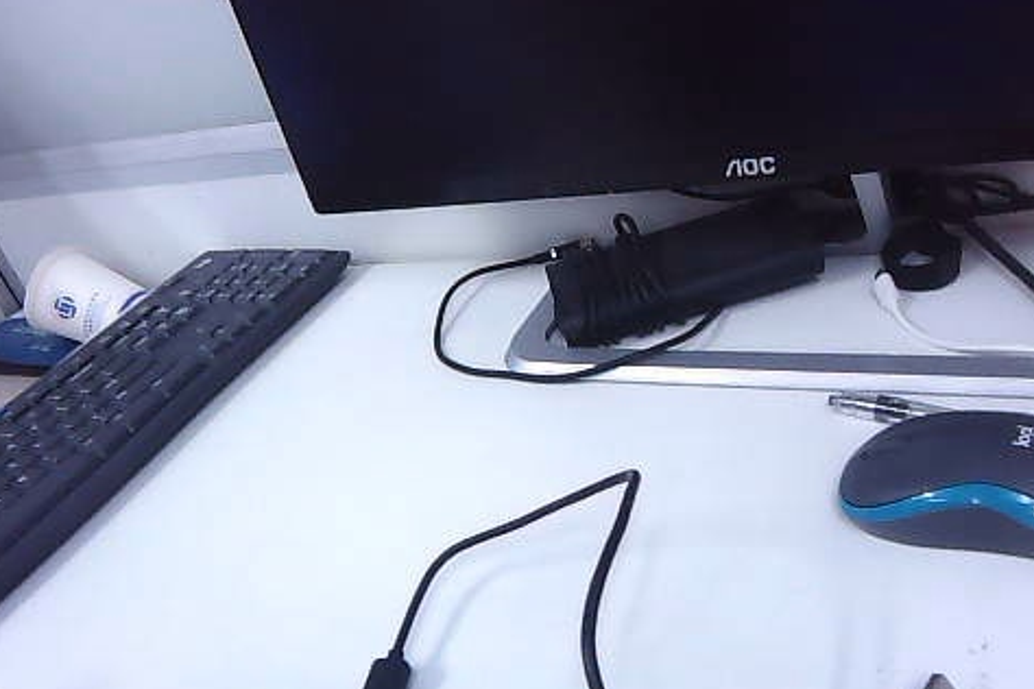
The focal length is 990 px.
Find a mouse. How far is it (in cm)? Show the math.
Location: (982, 480)
Edges: (976, 547), (991, 413)
Size in pixels = √((991 - 976)² + (547 - 413)²) = 135 px
Real size ≈ 5.0 cm
Depth = focal length · real size / size in pixels = 990 · 5.0 / 135 = 36.7 cm
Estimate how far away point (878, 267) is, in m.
0.540
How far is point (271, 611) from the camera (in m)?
0.442
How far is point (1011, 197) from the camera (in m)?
0.522
